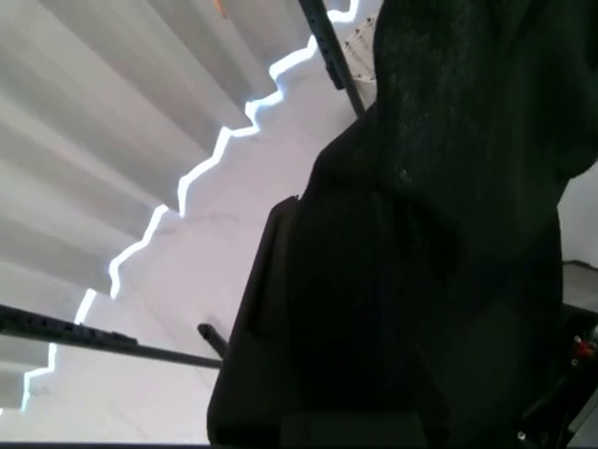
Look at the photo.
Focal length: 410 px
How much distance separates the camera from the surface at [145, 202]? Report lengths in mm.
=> Somewhere near 1403 mm.
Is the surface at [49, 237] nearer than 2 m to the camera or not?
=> yes
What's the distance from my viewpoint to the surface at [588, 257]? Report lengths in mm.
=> It's 993 mm away.
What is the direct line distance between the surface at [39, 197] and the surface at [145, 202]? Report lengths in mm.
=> 351 mm
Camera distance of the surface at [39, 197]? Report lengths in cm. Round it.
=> It's roughly 112 cm from the lens.
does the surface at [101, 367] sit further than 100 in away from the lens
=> no
